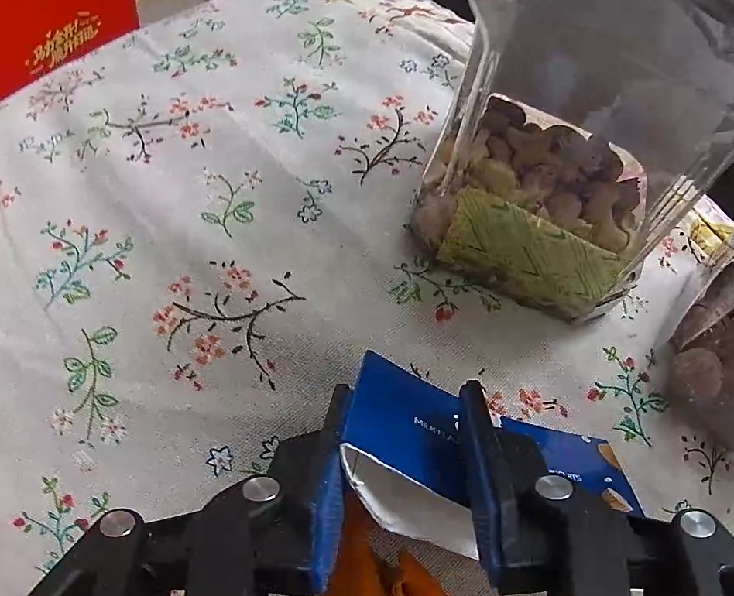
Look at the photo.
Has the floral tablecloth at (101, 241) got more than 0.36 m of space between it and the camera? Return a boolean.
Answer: False
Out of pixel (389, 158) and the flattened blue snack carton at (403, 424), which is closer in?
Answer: The flattened blue snack carton at (403, 424).
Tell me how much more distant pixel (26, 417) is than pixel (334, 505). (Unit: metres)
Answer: 0.054 m.
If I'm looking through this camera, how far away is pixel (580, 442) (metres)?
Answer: 0.138 m.
